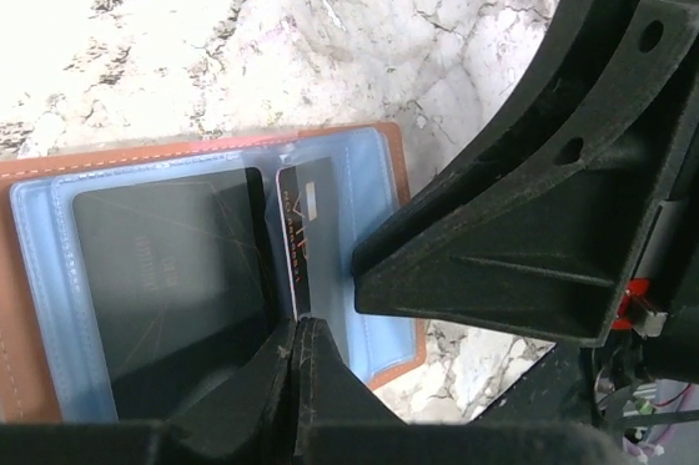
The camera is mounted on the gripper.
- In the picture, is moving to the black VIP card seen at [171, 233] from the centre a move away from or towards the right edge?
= away from
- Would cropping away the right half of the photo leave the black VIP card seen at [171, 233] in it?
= yes
